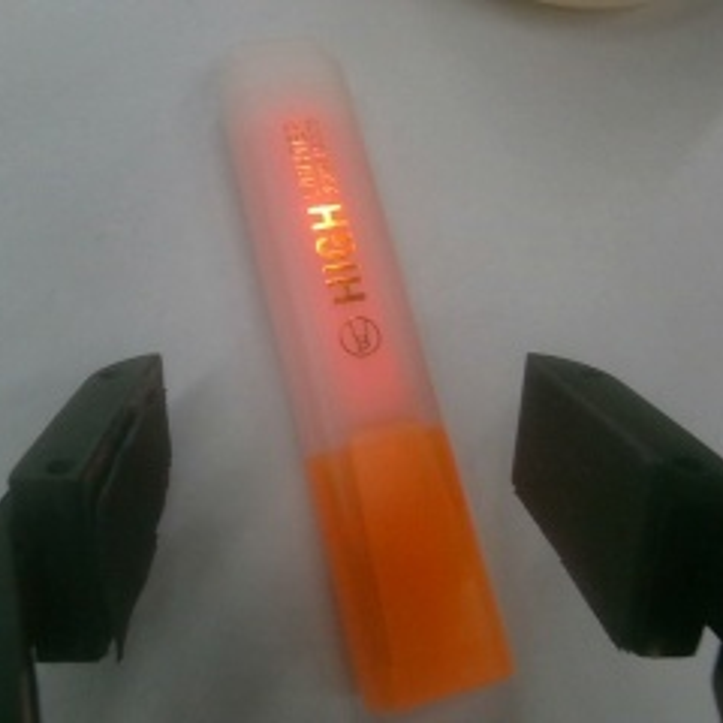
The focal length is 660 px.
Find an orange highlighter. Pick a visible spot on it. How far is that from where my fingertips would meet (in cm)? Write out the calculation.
Where the fingertips would meet: at (336, 405), depth ≈ 11.4 cm
Orange highlighter: at (366, 408), depth ≈ 10.8 cm
Ahead = object depth − fingertip depth = 10.8 − 11.4 = -0.6 cm
Right of the fingertips ≈ 0.4 cm
Down from the fingertips ≈ 0.0 cm
Total distance = √(ahead² + right² + down²) = √((-0.6)² + 0.4² + 0.0²) = 0.7 cm
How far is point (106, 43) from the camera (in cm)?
13.7
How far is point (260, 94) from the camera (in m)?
0.131
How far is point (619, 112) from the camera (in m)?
0.147
